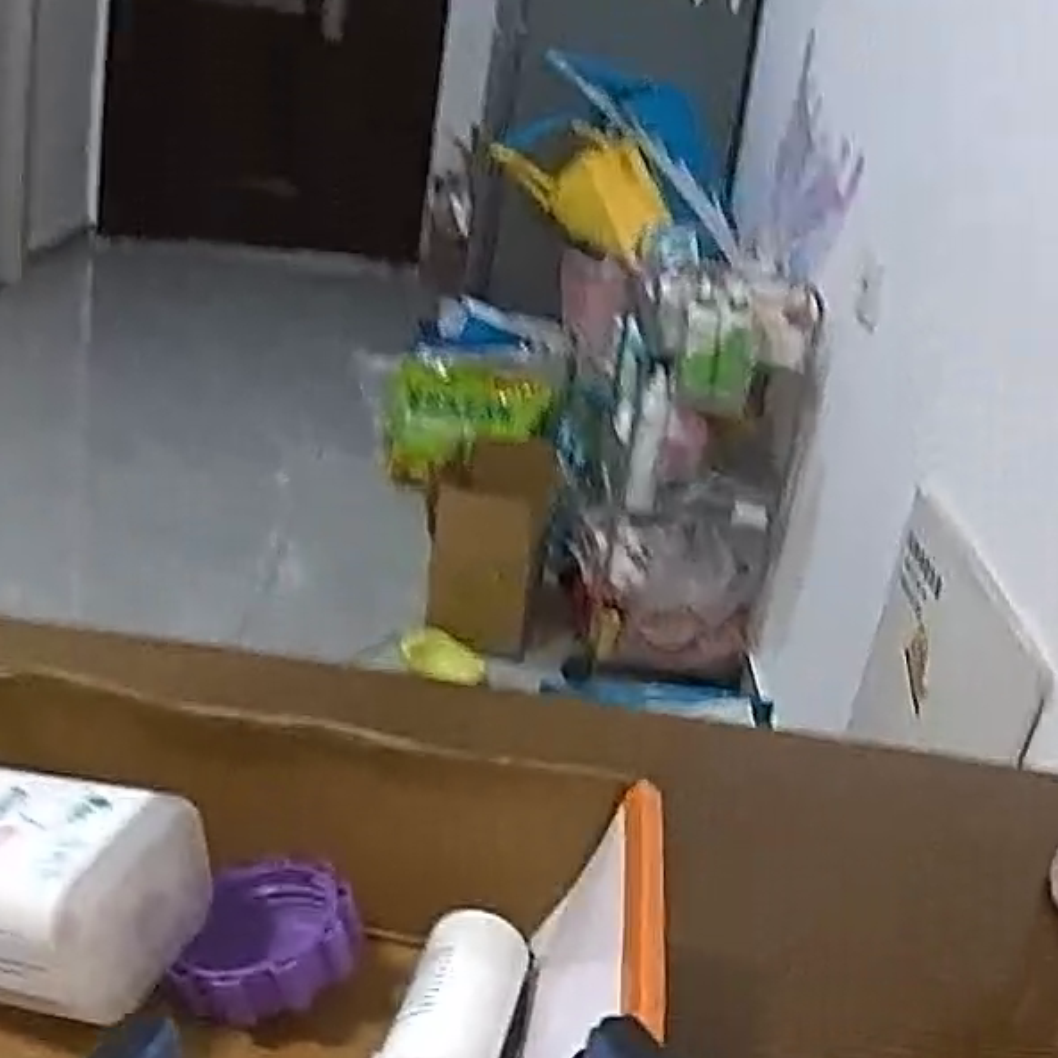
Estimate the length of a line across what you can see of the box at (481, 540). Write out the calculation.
Actual size ~ 17.8 cm
Edge pixels: (430, 529), (540, 553)
Apparent size = sqrt((540 - 430)**2 + (553 - 529)**2) = 113 px
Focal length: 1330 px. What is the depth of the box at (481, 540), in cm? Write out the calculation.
Distance from the camera = focal length * actual size / apparent size = 1330 * 17.8 / 113 = 209.5 cm
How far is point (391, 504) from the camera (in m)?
2.685
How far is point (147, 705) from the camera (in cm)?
36.4
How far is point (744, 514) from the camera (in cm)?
197.1
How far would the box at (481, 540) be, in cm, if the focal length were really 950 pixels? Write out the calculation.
Distance from the camera = focal length * actual size / apparent size = 950 * 17.8 / 113 = 149.6 cm
